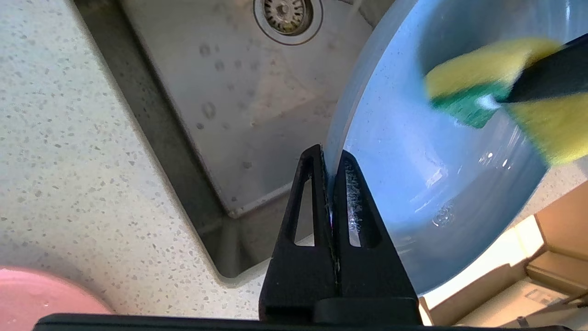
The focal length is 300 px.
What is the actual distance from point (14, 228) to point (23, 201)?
0.072ft

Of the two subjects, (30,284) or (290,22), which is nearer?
(30,284)

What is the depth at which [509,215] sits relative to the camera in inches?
8.17

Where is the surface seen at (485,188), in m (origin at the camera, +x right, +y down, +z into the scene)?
(0.138, 0.014, 0.214)

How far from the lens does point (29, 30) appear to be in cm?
22.7

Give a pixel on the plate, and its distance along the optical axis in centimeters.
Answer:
(413,151), 18.2 centimeters

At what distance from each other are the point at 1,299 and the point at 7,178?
91 millimetres

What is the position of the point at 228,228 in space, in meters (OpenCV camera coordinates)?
(-0.098, 0.087, 0.442)

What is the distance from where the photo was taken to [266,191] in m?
0.49

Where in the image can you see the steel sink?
[229, 91]

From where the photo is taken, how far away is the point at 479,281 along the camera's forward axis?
4.508 feet

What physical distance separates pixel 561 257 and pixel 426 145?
176.6 cm

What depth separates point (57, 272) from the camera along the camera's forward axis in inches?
9.30

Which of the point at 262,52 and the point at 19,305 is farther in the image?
the point at 262,52

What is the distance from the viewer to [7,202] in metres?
0.23

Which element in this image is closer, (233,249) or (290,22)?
(233,249)

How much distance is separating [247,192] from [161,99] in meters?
0.19

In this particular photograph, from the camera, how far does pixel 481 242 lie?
0.21 metres

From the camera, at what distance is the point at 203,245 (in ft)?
0.91
